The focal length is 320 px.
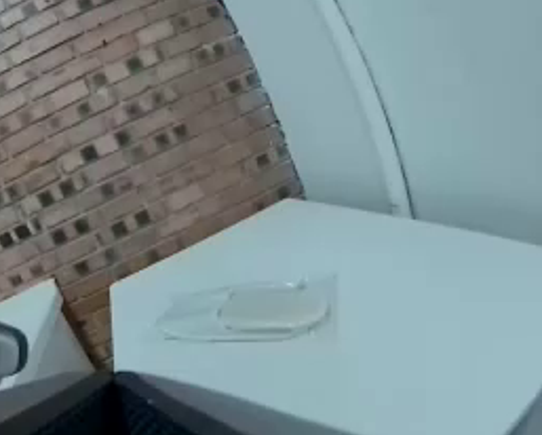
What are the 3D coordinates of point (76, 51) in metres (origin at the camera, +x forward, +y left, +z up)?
(0.727, 0.504, 0.488)

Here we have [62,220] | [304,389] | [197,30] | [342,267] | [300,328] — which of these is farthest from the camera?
[197,30]

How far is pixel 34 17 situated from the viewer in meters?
0.651

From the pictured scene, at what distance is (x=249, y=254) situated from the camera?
0.755m

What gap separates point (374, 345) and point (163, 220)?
2.281ft

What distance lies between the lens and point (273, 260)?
0.695 m

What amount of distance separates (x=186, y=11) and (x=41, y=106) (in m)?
0.526

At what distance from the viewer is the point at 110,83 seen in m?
0.787

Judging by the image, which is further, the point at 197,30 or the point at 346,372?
the point at 197,30

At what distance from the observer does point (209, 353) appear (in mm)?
466

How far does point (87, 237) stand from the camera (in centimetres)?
82.1

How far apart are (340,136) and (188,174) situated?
42.9cm

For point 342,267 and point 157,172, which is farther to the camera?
point 157,172

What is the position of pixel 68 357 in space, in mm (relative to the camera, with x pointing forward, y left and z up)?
(681, 498, -386)

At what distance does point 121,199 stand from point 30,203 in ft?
0.902

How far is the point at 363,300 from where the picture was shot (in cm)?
49.1

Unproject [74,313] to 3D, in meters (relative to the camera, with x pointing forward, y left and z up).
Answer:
(0.838, 0.582, -0.312)

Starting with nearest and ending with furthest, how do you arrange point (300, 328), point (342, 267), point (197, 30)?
point (300, 328) < point (342, 267) < point (197, 30)

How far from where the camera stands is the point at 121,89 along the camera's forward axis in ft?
2.638

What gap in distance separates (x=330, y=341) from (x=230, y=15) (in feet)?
3.063

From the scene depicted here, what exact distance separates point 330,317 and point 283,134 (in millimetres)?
699

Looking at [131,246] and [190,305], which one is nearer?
[190,305]

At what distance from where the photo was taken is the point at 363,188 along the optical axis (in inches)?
33.09
